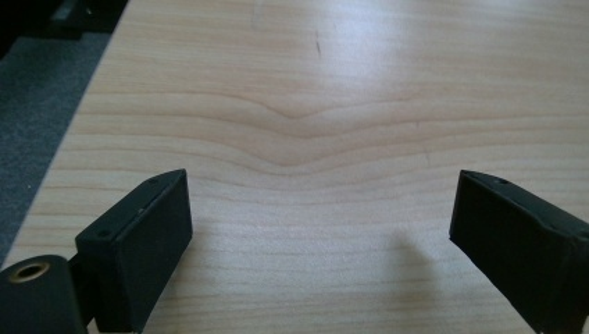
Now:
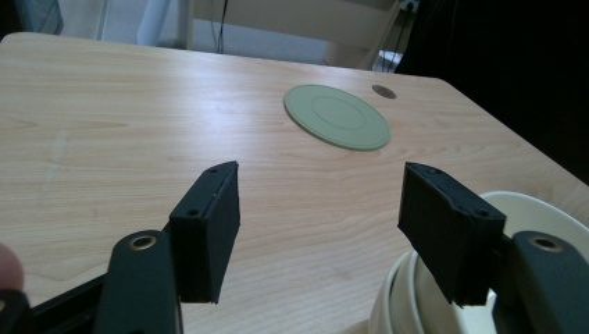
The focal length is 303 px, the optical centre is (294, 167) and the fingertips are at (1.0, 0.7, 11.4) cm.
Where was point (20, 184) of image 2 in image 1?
[232, 3]
